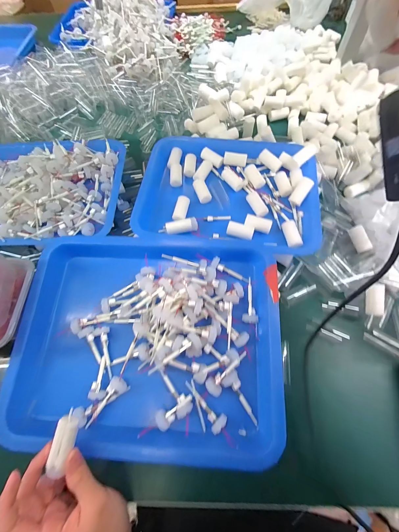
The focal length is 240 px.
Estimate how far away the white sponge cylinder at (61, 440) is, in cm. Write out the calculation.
Edges: (72, 408), (52, 480)
Physical size ≈ 7.4 cm
Size in pixels = √((72 - 52)² + (480 - 408)²) = 75 px
Distance = focal length · physical size / size in pixels = 240 · 7.4 / 75 = 23.7 cm
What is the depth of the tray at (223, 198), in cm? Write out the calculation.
Edges: (137, 193), (320, 205)
Physical size ≈ 31.1 cm
Size in pixels = √((320 - 137)² + (205 - 193)²) = 183 px
Distance = focal length · physical size / size in pixels = 240 · 31.1 / 183 = 40.8 cm
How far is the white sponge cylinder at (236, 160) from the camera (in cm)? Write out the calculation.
Edges: (223, 158), (246, 160)
Physical size ≈ 4.2 cm
Size in pixels = √((246 - 223)² + (160 - 158)²) = 23 px
Distance = focal length · physical size / size in pixels = 240 · 4.2 / 23 = 43.8 cm
